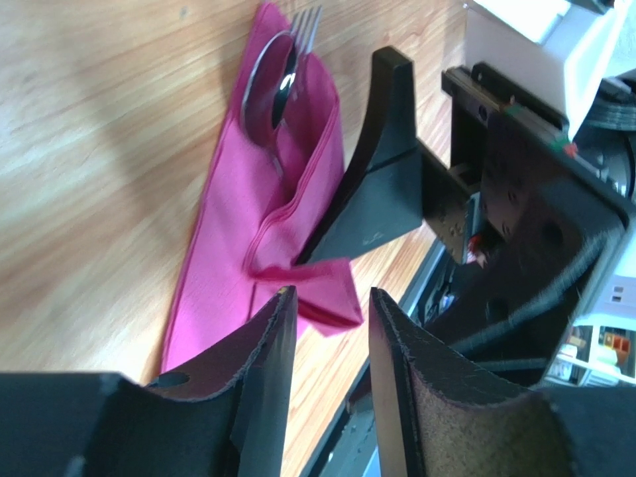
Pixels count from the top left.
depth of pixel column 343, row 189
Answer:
Roughly 211 millimetres
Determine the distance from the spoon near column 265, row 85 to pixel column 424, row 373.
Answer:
Roughly 134 millimetres
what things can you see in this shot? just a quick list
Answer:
there's a fork, a spoon, a pinkish-purple cloth, a table, black gripper parts and some blurry clutter in the background.
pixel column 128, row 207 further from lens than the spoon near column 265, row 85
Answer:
No
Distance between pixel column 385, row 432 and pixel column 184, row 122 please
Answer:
Roughly 118 millimetres
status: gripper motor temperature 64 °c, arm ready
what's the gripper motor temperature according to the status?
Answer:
the gripper motor is at 64 °c.
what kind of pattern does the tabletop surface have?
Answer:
it has a light brown wood grain pattern with pale streaks of reflected light on it.
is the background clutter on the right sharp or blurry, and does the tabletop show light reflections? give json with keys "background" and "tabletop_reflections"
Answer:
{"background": "blurry", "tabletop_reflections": true}
